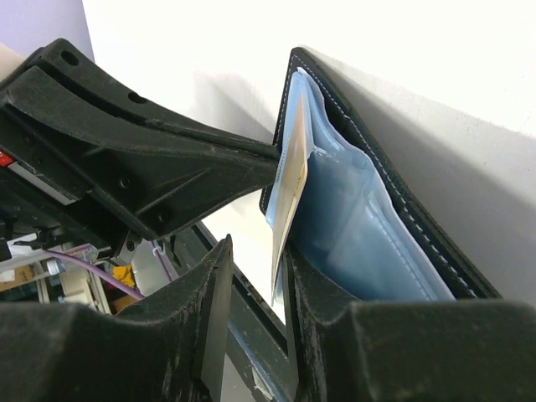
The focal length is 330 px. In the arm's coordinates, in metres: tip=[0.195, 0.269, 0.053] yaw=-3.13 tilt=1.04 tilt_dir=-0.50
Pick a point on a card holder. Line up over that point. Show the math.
Card holder: at (466, 282)
Where the gripper would land: (322, 222)
Gap right in the picture ~ 0.079 m
Gap up in the picture ~ 0.022 m, ignoring height (the point only appears below the landing spot because of the viewpoint)
Picture right, in the arm's axes = (cos(yaw), sin(yaw)) = (cos(-3.13), sin(-3.13)) = (-1.000, -0.012)
Picture up, in the arm's axes = (-sin(yaw), cos(yaw)) = (0.012, -1.000)
Move = gap right * picture right + gap up * picture up = 0.079 * (-1.000, -0.012) + 0.022 * (0.012, -1.000) = (-0.079, -0.023) m
New position = tip + move = (0.195, 0.269) + (-0.079, -0.023) = (0.116, 0.246) m
Distance to move = sqrt((-0.079)**2 + (-0.023)**2) = 0.082 m
Lined up before the move (within 0.02 m)? 0.082 >= 0.02, so no
